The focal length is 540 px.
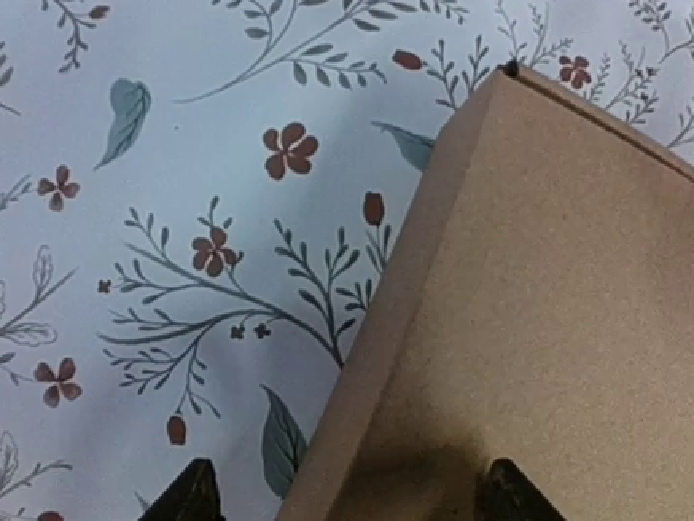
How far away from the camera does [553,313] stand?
0.10m

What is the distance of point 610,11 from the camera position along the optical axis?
178mm

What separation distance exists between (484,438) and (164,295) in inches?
3.56

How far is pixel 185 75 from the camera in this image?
0.487 feet

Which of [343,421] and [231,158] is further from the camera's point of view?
[231,158]

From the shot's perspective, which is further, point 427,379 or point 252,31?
point 252,31

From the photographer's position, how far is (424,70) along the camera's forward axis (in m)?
0.16

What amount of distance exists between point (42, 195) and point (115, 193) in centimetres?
2.3

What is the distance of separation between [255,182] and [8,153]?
0.250 ft

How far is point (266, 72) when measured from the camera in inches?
6.01

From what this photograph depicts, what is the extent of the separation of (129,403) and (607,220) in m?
0.13

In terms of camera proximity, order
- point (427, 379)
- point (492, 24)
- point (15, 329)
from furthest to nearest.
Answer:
point (492, 24) → point (15, 329) → point (427, 379)

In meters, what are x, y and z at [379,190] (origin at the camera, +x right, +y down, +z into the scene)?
(0.009, -0.020, 0.155)

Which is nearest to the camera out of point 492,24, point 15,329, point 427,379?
point 427,379

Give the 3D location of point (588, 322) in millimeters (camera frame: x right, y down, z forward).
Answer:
(50, 14, 105)

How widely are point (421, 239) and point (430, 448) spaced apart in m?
0.04

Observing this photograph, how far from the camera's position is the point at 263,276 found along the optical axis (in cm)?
14.7

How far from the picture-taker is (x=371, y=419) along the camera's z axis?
0.10 metres

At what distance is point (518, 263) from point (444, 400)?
30 mm

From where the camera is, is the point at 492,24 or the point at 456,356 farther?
the point at 492,24

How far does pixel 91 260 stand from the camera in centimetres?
13.9

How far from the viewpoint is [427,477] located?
9.6 centimetres

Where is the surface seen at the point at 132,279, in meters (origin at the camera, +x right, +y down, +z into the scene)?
(-0.058, 0.006, 0.141)
